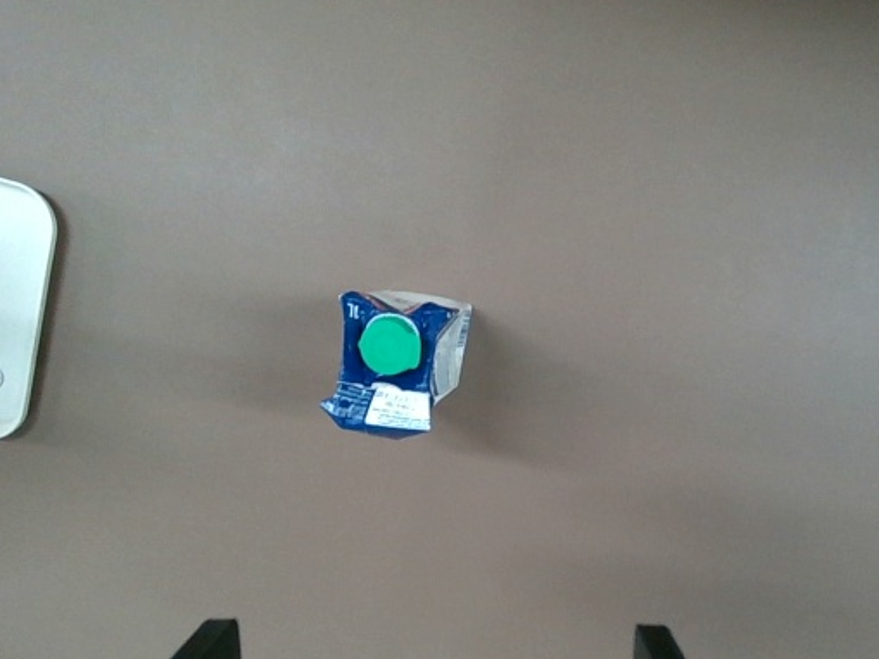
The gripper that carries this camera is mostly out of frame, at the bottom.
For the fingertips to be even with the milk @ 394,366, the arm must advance 8 inches.
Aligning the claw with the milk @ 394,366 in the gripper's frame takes 2 inches to the left and 2 inches up.
